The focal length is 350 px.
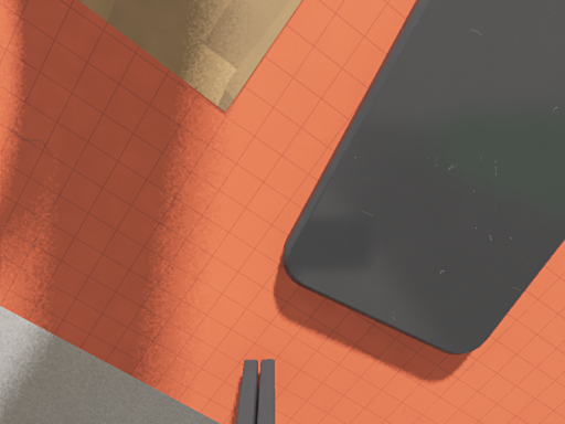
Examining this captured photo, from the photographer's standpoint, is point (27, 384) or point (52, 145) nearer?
point (52, 145)

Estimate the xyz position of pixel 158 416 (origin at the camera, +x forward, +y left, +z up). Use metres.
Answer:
(0.945, 0.338, -0.558)

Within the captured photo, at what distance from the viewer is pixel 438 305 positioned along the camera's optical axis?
0.11 m

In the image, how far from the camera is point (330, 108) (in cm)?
10.1

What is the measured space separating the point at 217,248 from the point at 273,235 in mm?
19

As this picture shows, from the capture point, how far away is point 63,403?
3.057 ft

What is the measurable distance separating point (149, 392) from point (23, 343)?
33.9 cm

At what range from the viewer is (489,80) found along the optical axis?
0.09 meters

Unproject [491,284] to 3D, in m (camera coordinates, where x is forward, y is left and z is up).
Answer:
(0.107, -0.065, -0.022)

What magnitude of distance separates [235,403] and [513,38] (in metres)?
0.14

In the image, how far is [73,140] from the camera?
0.339 ft

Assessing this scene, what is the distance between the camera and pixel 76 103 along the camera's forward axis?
10.0 centimetres

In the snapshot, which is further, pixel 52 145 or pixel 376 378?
pixel 376 378

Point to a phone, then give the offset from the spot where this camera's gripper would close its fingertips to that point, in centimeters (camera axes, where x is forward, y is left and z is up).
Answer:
(445,176), offset (-2.4, -5.4, 7.0)

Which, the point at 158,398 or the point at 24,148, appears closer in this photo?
the point at 24,148

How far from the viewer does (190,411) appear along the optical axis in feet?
3.08

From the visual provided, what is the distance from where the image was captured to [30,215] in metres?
0.11
